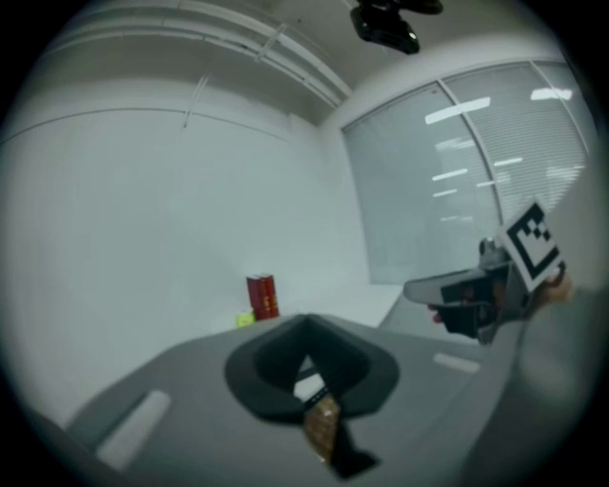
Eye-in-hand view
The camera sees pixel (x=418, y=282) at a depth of 150 mm.
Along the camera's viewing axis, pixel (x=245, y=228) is 827 mm out.
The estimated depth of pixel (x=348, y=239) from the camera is 1328 mm.
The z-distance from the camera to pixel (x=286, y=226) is 1031 mm.
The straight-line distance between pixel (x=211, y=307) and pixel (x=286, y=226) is 702 mm.
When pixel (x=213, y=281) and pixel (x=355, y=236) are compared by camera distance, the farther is pixel (x=355, y=236).
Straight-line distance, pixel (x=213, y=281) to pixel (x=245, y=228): 351 mm.
